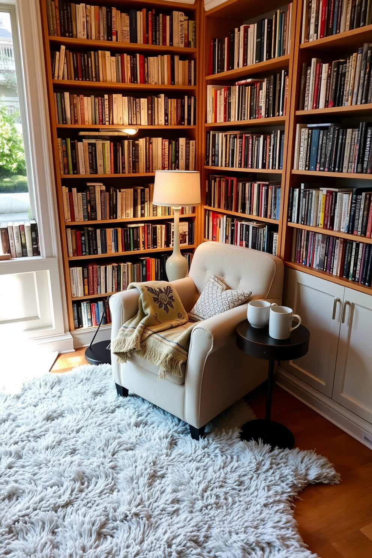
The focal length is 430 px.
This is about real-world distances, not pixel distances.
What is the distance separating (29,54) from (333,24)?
1.79 meters

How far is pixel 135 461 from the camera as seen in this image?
2076 millimetres

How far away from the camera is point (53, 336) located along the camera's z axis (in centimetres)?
321

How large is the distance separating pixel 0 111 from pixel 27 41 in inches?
20.7

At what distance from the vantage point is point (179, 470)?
79.4 inches

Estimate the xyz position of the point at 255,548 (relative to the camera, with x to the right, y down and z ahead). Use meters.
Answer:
(0.26, 1.03, 1.65)

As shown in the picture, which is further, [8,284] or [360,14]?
[8,284]

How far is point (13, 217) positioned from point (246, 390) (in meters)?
2.04

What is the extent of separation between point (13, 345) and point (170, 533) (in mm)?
1910

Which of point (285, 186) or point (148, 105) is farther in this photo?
point (148, 105)

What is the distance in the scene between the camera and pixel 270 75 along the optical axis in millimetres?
2965

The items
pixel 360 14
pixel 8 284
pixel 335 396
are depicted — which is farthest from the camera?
pixel 8 284

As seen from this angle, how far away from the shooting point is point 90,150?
9.99ft

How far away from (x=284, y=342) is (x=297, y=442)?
615 mm

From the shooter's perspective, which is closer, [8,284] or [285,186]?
[285,186]

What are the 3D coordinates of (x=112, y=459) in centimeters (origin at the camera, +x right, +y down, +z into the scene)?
(-36, 87, 209)

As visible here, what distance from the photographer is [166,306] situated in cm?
256

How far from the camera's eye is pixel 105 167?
3.12 meters

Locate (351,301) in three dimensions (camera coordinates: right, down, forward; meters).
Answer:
(0.86, 0.12, 2.24)

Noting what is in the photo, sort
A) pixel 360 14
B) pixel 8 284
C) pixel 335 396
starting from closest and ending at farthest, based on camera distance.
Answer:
pixel 360 14
pixel 335 396
pixel 8 284

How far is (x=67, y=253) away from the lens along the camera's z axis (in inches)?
123

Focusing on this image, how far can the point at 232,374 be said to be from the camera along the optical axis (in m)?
2.33

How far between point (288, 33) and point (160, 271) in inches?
73.5
